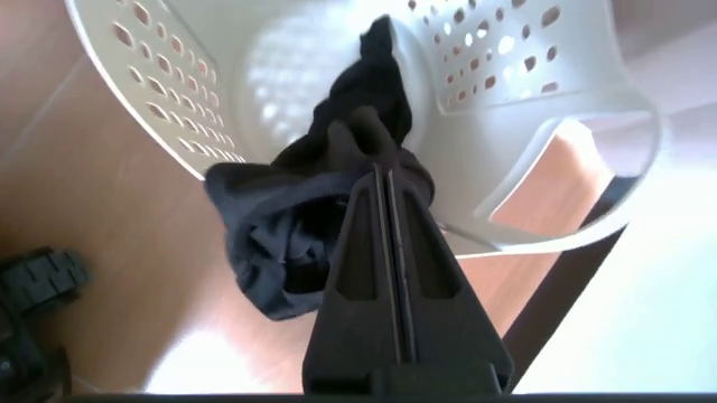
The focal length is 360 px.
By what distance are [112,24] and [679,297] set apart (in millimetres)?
640

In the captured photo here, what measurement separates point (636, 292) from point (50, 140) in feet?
2.799

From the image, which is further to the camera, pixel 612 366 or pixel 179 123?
pixel 612 366

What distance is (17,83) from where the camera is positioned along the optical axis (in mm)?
526

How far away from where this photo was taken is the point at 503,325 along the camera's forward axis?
0.622 m

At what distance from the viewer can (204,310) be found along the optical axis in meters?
0.568

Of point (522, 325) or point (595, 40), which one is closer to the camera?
point (595, 40)

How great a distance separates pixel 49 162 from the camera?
0.535m

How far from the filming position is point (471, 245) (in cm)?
26.2

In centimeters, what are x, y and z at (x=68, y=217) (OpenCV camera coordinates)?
(-43.1, 2.1, 54.0)

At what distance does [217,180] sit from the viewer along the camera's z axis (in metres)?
0.236

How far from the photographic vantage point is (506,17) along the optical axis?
0.381 meters

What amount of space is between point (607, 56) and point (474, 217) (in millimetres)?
161

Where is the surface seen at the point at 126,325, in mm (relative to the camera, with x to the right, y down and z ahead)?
(-354, 187, 554)

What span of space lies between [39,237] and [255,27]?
1.471 ft

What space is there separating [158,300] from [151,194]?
0.165 m

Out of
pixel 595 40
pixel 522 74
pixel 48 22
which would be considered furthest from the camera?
pixel 48 22

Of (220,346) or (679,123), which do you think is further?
(220,346)

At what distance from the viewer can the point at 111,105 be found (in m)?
0.543

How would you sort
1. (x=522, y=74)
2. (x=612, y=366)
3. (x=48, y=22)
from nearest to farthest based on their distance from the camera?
(x=522, y=74)
(x=612, y=366)
(x=48, y=22)

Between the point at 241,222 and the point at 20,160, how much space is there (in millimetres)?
513

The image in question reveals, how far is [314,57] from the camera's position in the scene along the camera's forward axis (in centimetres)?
56.7

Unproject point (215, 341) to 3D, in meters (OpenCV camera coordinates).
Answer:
(-0.222, 0.219, 0.572)
